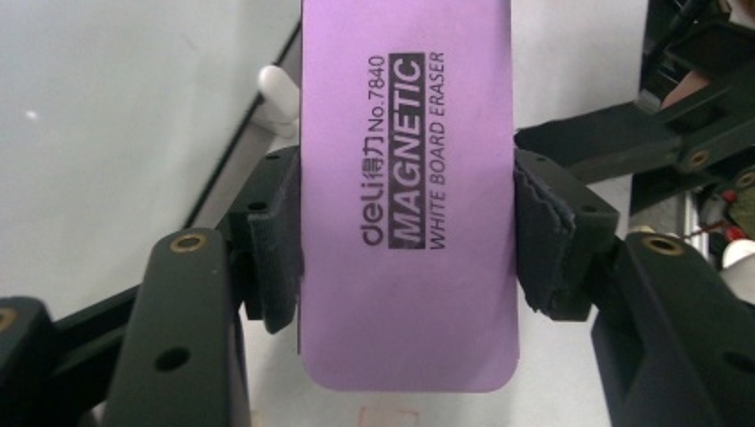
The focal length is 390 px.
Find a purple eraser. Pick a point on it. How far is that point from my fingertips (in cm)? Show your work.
Where the fingertips would meet: pixel (394, 196), depth ~ 10.8 cm
Purple eraser: pixel (410, 330), depth ~ 9.9 cm
Forward = object depth - fingertip depth = 9.9 - 10.8 = -0.9 cm
Right of the fingertips ~ 0.4 cm
Down from the fingertips ~ 3.4 cm
Total distance = sqrt(forward**2 + right**2 + down**2) = sqrt((-0.9)**2 + 0.4**2 + 3.4**2) = 3.5 cm
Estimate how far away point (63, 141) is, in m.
0.091
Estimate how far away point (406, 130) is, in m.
0.103
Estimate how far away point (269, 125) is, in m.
0.164
